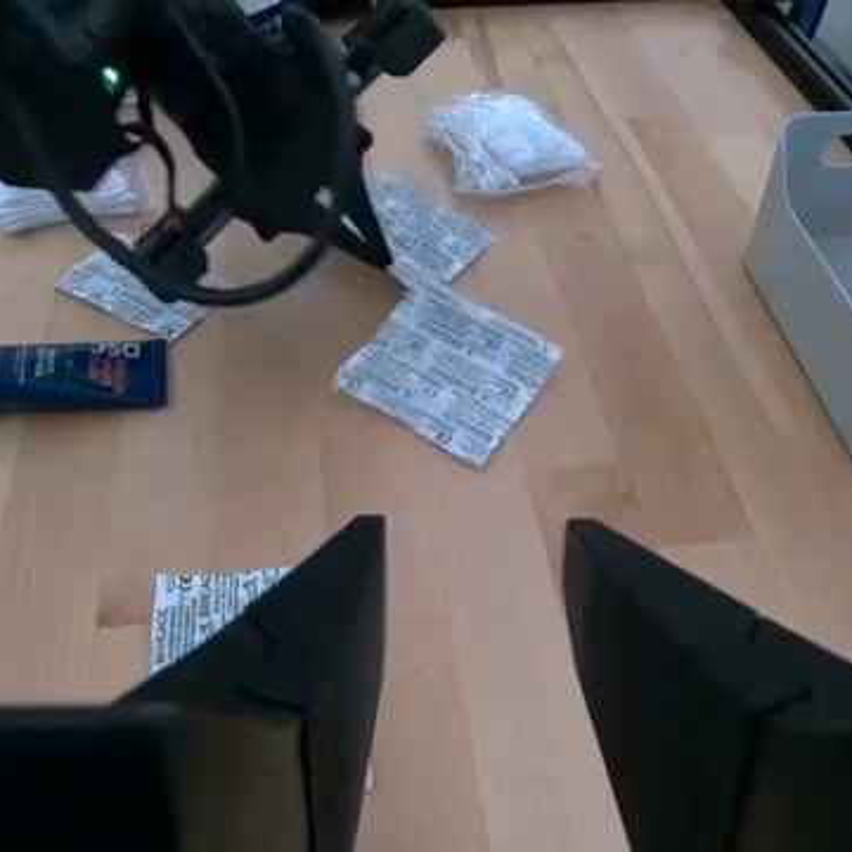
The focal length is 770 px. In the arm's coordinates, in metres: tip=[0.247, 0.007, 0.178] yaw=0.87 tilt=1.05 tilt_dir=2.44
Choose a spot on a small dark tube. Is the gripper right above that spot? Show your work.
Small dark tube: pixel (43, 377)
Where the gripper would land: (440, 848)
Error right in the image ≈ -0.184 m
Error up in the image ≈ 0.194 m
Image right, in the arm's axes = (cos(yaw), sin(yaw)) = (cos(0.87), sin(0.87)) = (0.645, 0.764)
Image up, in the arm's axes = (-sin(yaw), cos(yaw)) = (-0.764, 0.645)
Move = error right × image right + error up × image up = -0.184 × (0.645, 0.764) + 0.194 × (-0.764, 0.645) = (-0.267, -0.015) m
Target = tip + move = (0.247, 0.007) + (-0.267, -0.015) = (-0.020, -0.008) m
Distance to move = √((-0.267)² + (-0.015)²) = 0.267 m
Lined up (within 0.02 m)? 0.267 ≥ 0.02, so no
